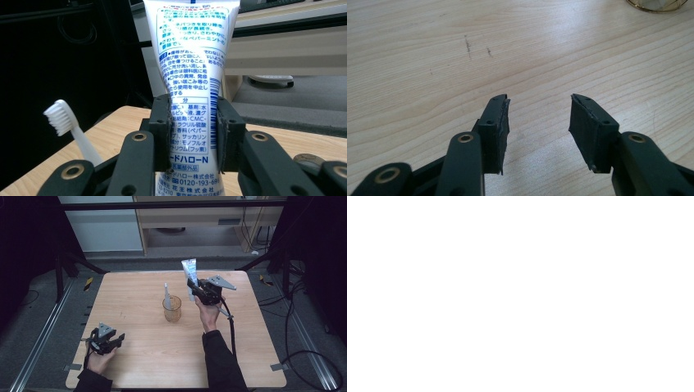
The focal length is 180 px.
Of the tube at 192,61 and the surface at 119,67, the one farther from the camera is the surface at 119,67.
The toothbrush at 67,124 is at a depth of 5.2 in.
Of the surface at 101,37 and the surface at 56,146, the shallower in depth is the surface at 56,146.
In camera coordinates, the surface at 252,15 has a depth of 44.3 in.
